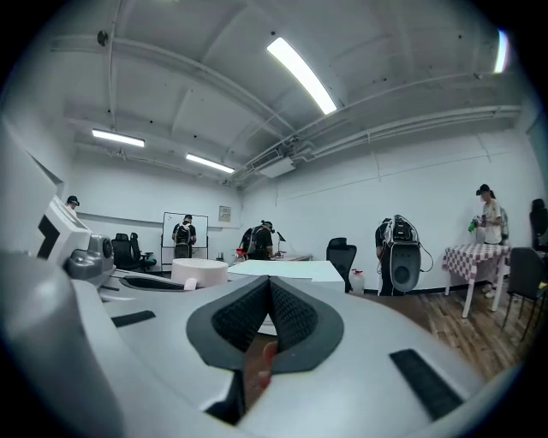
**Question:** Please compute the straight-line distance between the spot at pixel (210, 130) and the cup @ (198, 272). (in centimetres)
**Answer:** 321.1cm

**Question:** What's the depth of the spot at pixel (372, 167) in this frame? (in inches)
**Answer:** 79.3in

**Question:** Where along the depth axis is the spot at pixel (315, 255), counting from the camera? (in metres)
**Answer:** 2.651m

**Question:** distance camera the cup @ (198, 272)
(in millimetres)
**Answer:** 139mm

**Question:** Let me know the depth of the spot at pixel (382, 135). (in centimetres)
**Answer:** 158.3cm

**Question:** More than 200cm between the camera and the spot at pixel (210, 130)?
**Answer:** yes

